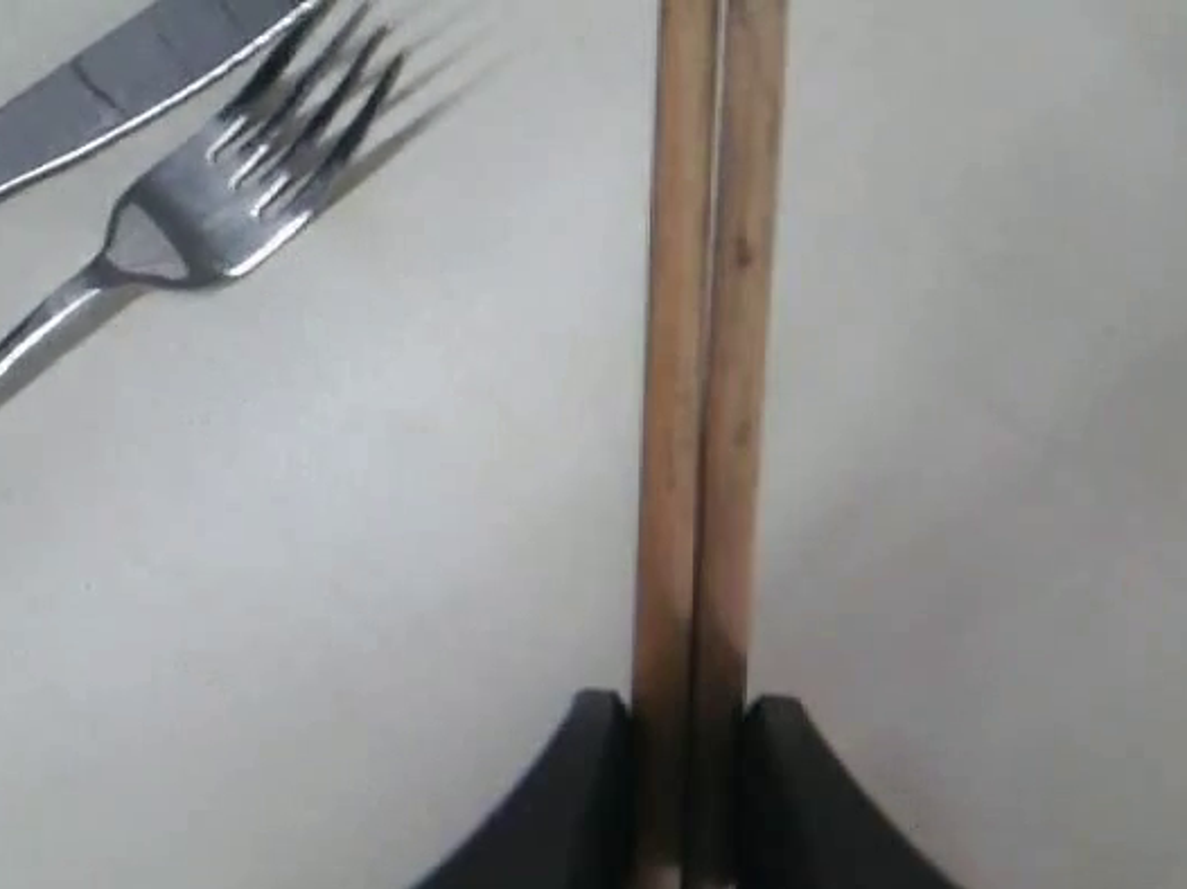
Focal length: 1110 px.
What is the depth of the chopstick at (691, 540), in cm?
11.8
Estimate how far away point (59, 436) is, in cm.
21.5
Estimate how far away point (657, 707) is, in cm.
11.6
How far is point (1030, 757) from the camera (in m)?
0.23
